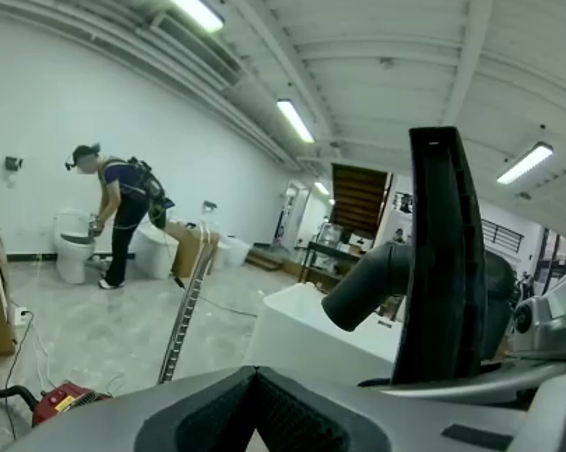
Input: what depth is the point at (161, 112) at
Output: around 93.8 inches
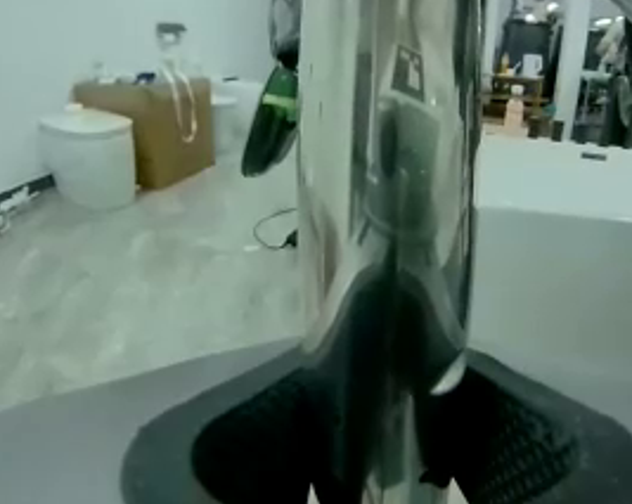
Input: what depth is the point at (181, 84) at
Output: around 79.6 inches
